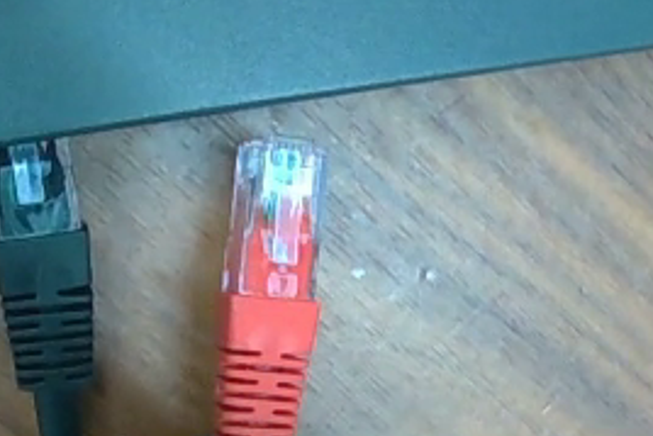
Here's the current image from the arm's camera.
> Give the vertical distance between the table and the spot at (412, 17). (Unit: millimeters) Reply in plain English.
Measured up from the table, the spot at (412, 17) is at 25 mm.
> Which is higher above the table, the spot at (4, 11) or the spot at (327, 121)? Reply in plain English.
Of the spot at (4, 11) and the spot at (327, 121), the spot at (4, 11) is higher.
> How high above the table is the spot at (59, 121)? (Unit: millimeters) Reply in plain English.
Relative to the table, the height of the spot at (59, 121) is 25 mm.
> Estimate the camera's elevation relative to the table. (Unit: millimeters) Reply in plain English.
The camera is 144 mm above the table.
